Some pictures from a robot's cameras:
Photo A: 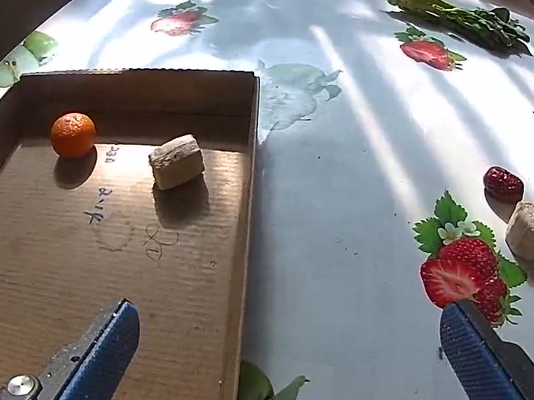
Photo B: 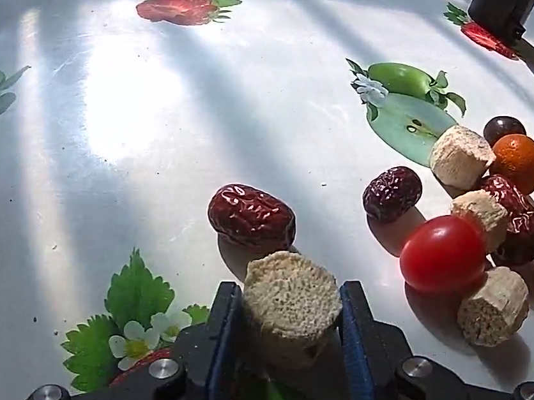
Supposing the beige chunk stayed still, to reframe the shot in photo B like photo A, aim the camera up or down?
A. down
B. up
A. down
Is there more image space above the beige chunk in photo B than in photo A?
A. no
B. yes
B. yes
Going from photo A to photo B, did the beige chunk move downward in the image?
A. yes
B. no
A. yes
